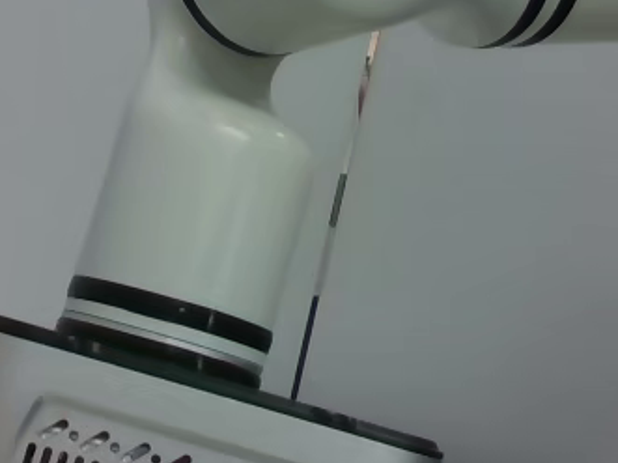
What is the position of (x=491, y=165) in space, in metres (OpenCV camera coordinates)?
(0.138, -0.051, 0.883)

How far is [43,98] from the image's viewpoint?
87.5 centimetres

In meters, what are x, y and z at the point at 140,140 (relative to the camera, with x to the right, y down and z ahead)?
(-0.052, -0.028, 0.347)

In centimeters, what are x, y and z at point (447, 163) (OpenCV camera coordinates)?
(10.5, -5.2, 88.3)

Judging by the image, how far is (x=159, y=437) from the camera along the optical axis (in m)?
0.296

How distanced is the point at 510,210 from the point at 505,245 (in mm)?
28

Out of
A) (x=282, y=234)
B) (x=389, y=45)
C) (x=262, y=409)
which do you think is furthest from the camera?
(x=389, y=45)

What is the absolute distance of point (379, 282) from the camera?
35.31 inches

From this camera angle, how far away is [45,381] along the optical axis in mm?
295

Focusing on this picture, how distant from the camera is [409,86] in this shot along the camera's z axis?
34.50 inches

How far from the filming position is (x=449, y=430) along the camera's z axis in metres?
0.912

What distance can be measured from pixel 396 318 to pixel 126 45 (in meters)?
0.299

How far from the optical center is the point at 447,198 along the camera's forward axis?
887mm

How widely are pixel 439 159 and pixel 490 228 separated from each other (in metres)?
0.066

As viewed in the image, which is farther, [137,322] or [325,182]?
[325,182]

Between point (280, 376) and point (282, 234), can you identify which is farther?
point (280, 376)

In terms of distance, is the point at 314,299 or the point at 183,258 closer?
the point at 183,258

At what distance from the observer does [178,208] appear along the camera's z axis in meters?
0.339

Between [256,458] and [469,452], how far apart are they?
64.2 cm

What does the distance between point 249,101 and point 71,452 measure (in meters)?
0.129

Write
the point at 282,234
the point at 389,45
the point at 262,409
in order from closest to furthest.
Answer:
the point at 262,409 → the point at 282,234 → the point at 389,45

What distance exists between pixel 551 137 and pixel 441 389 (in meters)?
0.212

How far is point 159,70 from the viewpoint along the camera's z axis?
1.175ft
